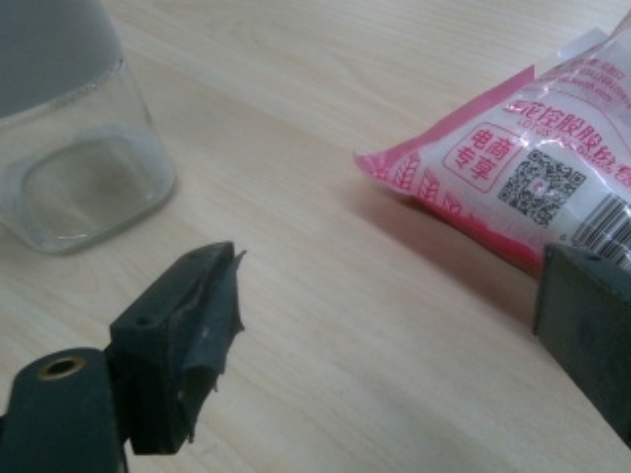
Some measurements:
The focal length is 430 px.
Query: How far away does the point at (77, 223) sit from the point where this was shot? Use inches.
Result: 8.3 in
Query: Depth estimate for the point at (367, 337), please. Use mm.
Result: 163 mm
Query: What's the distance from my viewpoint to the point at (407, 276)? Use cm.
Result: 17.7 cm
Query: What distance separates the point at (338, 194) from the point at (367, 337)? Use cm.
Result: 7.5 cm
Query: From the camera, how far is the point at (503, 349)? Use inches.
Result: 6.1 in
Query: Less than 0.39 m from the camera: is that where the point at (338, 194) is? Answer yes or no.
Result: yes
